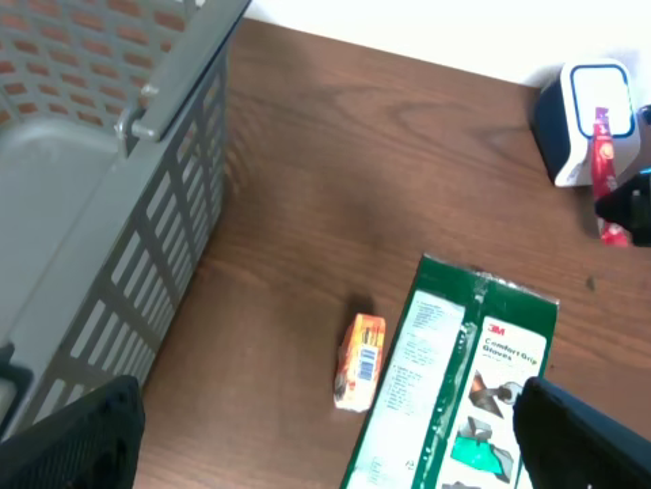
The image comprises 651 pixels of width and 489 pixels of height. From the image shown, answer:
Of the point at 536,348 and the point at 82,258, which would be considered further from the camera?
the point at 536,348

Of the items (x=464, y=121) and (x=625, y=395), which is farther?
(x=464, y=121)

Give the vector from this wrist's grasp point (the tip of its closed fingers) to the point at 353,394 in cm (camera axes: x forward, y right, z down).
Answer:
(25.6, 2.3, 8.6)

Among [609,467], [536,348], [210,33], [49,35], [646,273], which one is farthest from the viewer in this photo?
[646,273]

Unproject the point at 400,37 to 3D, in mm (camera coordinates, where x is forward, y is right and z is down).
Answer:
(562, 96, -265)

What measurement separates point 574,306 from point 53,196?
0.546 metres

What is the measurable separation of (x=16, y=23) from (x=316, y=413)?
1.337ft

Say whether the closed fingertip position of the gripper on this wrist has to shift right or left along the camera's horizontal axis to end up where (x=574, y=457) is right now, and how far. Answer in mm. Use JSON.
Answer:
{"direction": "right", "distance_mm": 44}

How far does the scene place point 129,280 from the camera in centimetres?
22.8

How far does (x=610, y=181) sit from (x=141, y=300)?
18.30 inches

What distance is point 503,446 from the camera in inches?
14.69

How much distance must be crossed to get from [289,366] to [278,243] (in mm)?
122

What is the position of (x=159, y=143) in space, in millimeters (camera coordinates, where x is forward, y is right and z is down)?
(196, -74, -45)

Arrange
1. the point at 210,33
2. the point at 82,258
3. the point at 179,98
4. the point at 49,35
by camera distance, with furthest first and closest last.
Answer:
the point at 49,35 → the point at 210,33 → the point at 179,98 → the point at 82,258

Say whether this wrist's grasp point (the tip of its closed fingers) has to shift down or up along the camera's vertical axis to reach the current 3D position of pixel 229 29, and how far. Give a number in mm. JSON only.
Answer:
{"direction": "up", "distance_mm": 143}

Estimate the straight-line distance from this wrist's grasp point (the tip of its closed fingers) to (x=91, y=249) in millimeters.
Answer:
122

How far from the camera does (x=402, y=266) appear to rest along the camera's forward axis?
0.456 m

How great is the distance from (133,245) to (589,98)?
0.489 metres

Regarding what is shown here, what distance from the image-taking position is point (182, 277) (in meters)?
0.348

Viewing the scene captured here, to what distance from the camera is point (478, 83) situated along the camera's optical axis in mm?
575

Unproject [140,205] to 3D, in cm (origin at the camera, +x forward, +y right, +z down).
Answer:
(19.1, -8.1, -1.7)

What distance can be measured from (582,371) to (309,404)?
0.272 m

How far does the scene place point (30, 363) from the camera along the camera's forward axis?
0.151m

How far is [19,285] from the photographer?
15.69 inches

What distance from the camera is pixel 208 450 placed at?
1.211 ft

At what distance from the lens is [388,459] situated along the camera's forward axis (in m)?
0.370

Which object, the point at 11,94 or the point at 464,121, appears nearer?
the point at 11,94
